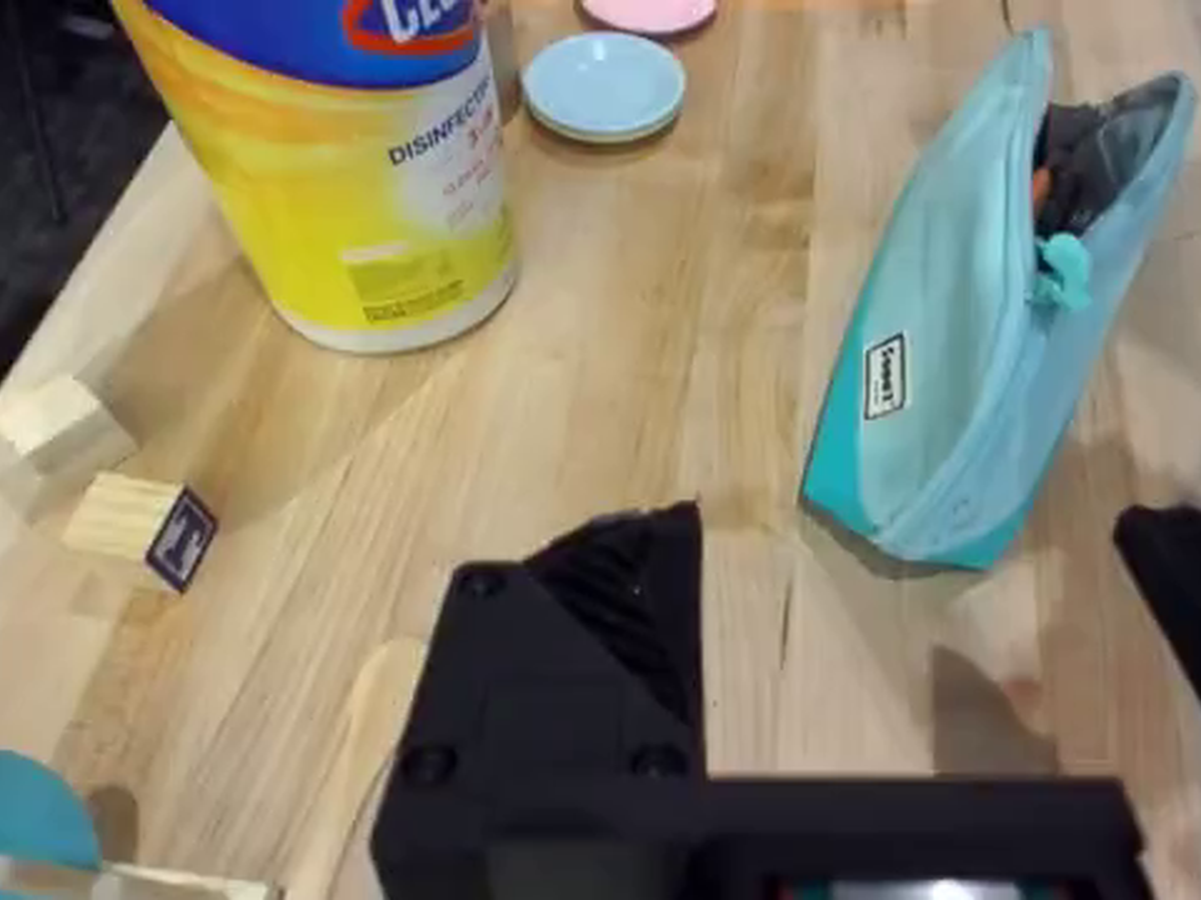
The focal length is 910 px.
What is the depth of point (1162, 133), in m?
0.347
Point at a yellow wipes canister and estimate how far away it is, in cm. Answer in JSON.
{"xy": [326, 91], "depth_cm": 26.9}
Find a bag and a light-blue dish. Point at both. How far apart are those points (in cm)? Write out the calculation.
Bag: pixel (989, 301), depth ≈ 28.8 cm
Light-blue dish: pixel (604, 78), depth ≈ 45.8 cm
Difference in the image plane ≈ 20.0 cm
Depth difference = 45.8 − 28.8 = 17.0 cm
Total distance = √(difference in the image plane² + depth difference²) = √(20.0² + 17.0²) = 26.2 cm
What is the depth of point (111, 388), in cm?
36.0
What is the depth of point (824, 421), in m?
0.345
